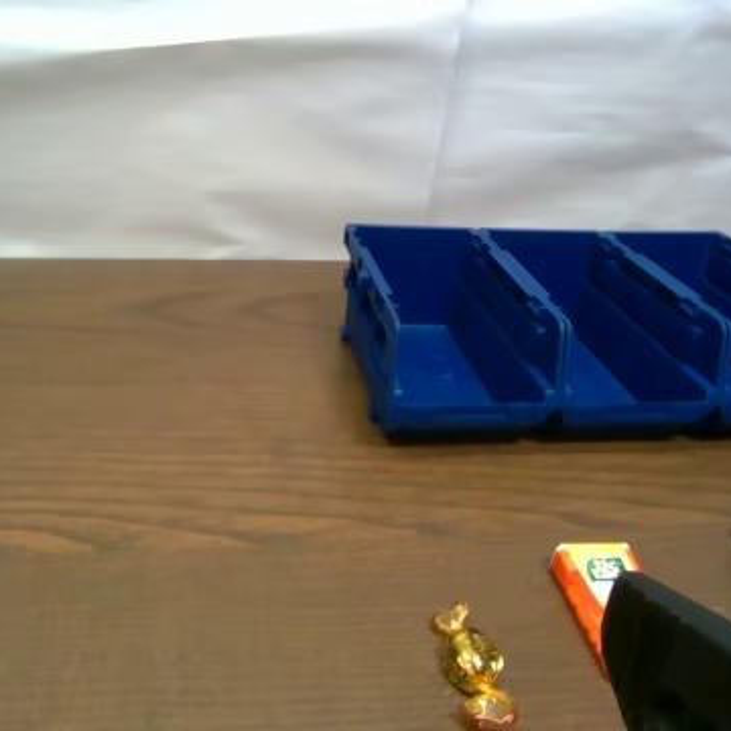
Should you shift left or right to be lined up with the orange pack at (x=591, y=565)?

Compared with the jaws, the orange pack at (x=591, y=565) is off to the right.

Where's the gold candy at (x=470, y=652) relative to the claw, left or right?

Relative to my fingers, the gold candy at (x=470, y=652) is on my right.

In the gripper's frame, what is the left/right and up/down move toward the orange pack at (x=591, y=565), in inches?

The sideways and vertical offset from the gripper's axis to the orange pack at (x=591, y=565) is 5.7 in right and 5.7 in down.

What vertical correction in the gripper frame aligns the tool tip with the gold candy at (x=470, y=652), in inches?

The TCP, moving up or down in the gripper frame to center on the gold candy at (x=470, y=652), needs to go 6.1 in down.

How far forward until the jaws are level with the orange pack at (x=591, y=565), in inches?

The forward offset of the orange pack at (x=591, y=565) from the gripper's fingertips along the gripper's pointing direction is 6.5 in.

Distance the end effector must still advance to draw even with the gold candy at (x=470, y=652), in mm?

The approach depth from the fingertips to the gold candy at (x=470, y=652) is about 124 mm.

